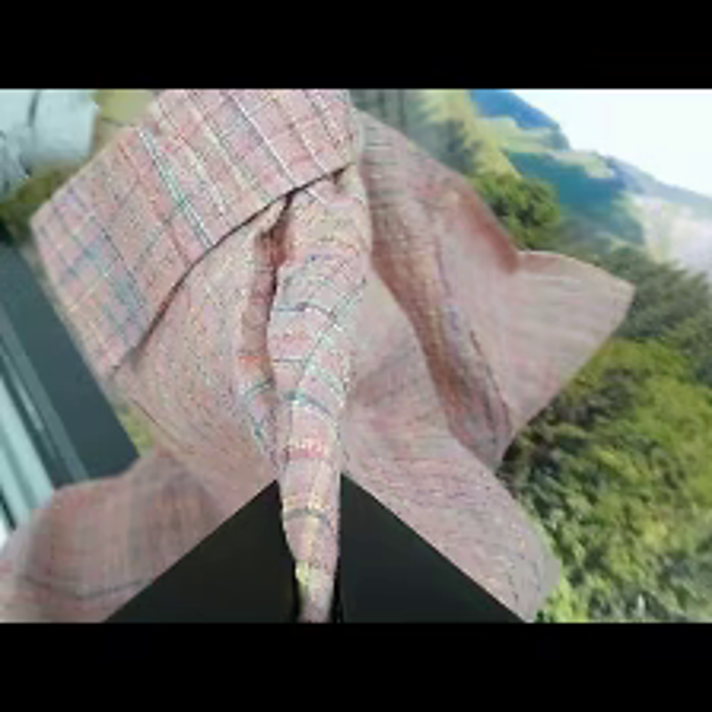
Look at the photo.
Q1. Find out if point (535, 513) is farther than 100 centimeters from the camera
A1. Nope

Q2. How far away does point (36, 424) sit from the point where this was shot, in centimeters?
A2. Roughly 61.1 centimeters

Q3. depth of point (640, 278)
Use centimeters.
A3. Roughly 59.0 centimeters

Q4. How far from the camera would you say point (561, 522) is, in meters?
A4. Roughly 0.479 meters

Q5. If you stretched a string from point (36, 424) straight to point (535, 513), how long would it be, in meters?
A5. Roughly 0.403 meters

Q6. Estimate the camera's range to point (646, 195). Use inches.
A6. Roughly 25.3 inches

